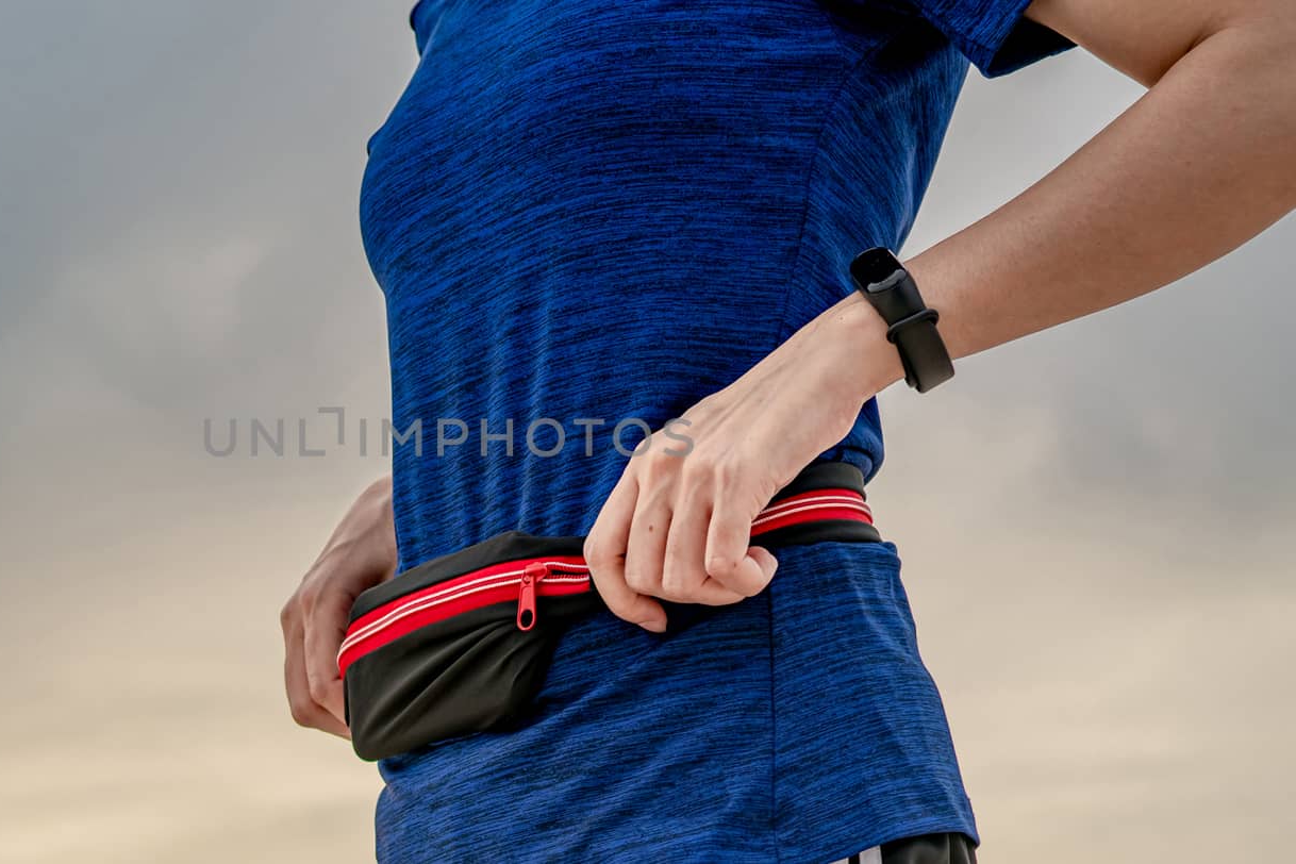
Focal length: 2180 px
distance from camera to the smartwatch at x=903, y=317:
791 millimetres
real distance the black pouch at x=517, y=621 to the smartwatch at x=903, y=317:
187 millimetres
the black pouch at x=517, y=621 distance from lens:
842 millimetres
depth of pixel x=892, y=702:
808 millimetres
